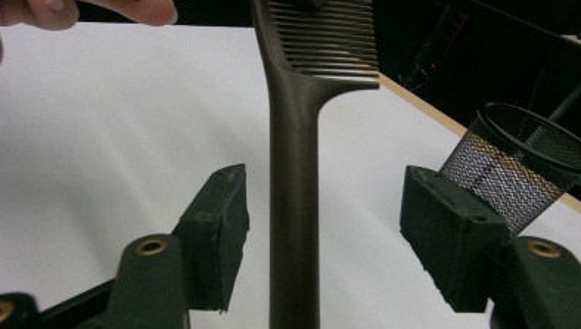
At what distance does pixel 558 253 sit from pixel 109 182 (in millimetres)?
240

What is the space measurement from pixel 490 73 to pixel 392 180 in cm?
163.8

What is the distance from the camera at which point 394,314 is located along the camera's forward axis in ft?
0.654

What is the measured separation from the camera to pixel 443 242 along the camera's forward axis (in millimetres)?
77

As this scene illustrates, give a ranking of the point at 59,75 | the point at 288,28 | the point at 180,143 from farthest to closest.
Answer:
1. the point at 59,75
2. the point at 180,143
3. the point at 288,28

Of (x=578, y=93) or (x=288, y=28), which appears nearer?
(x=288, y=28)

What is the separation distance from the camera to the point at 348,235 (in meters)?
0.241

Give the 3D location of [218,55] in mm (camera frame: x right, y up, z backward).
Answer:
(-94, 144, -427)

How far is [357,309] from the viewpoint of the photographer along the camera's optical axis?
19.6 cm

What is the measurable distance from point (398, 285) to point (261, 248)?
0.320 ft

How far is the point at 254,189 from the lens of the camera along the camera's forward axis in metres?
0.253

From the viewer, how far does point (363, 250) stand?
234 mm

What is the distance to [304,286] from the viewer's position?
84 mm

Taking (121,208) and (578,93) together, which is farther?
(578,93)

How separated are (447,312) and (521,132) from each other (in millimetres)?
168

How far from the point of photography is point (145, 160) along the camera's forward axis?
0.811 feet

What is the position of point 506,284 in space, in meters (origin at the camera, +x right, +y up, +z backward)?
(0.044, -0.025, -0.064)

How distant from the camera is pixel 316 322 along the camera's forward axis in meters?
0.085

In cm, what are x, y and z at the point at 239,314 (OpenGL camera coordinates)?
(-2.8, -8.3, -17.5)

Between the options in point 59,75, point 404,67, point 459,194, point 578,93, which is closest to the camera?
point 459,194

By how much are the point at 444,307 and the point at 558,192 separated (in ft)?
0.381

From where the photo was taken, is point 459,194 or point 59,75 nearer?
point 459,194

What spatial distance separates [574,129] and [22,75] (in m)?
1.907
